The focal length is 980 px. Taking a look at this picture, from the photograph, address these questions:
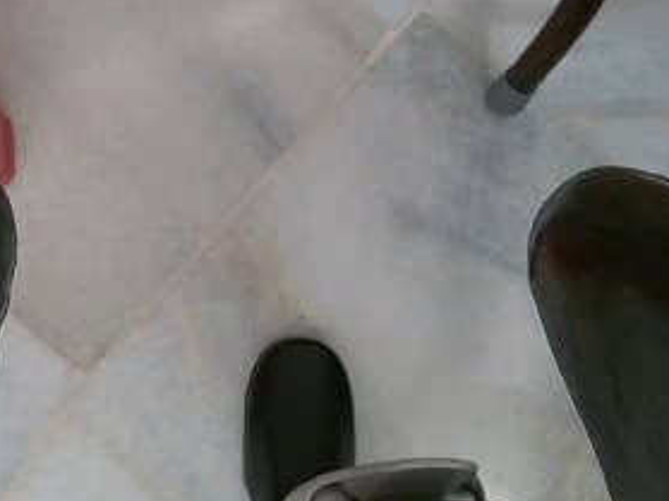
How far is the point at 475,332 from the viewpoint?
67.0 centimetres

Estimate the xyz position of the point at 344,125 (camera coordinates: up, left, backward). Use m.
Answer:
(0.085, -0.006, -0.663)

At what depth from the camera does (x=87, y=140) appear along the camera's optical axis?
25.26 inches

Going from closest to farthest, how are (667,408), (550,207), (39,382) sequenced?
1. (667,408)
2. (550,207)
3. (39,382)

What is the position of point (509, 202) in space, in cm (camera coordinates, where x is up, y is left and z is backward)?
(3.3, -11.6, -67.6)

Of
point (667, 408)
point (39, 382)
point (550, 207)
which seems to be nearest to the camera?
point (667, 408)

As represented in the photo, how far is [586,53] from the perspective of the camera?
68.5 cm

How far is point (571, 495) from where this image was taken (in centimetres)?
67.6

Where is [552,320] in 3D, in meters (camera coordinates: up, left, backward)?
(-0.007, -0.022, -0.106)

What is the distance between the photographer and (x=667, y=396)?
83 millimetres

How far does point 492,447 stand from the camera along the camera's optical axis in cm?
67.0

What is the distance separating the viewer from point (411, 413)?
663 mm

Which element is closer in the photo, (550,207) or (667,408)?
(667,408)

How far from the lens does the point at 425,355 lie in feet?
2.18

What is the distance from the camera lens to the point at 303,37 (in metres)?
0.66

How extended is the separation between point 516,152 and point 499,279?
0.09 metres

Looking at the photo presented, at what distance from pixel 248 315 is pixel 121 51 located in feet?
0.65

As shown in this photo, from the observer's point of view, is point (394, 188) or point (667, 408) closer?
point (667, 408)

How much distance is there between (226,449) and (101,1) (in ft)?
1.03

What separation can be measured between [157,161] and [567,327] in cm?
56.7

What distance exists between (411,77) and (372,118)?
0.127ft

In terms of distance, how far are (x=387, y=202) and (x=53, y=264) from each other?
0.23 m
